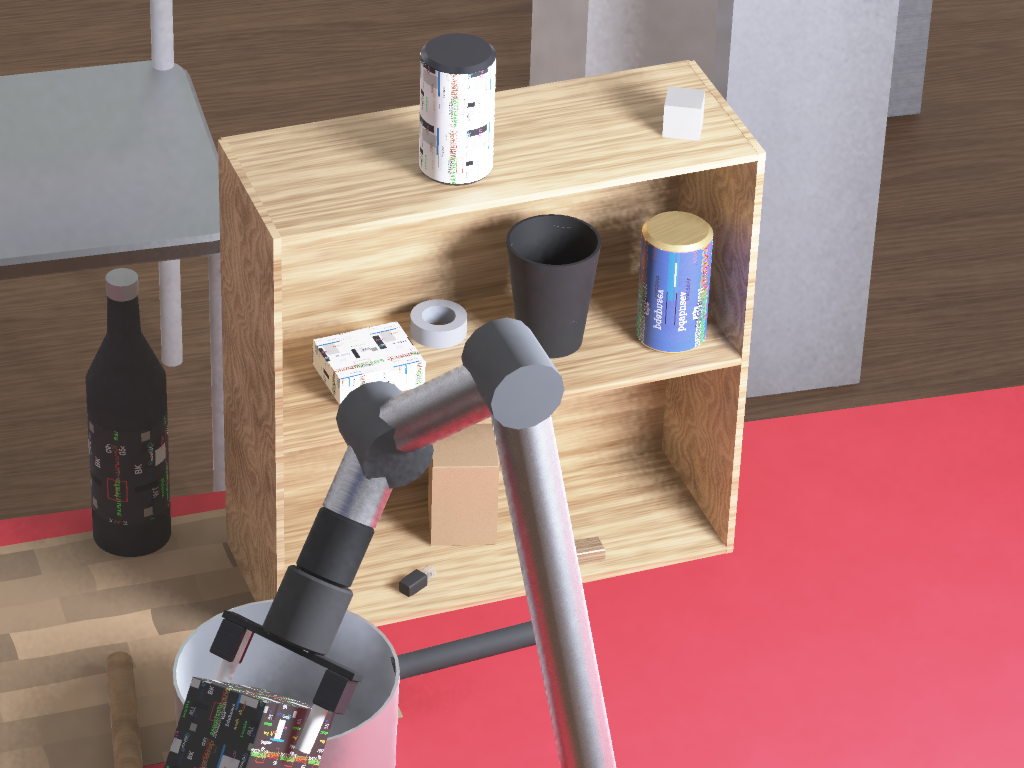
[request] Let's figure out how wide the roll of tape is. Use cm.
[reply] 5cm
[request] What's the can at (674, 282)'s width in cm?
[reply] 6cm
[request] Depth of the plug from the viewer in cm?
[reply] 348cm
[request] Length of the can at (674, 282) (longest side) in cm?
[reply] 13cm
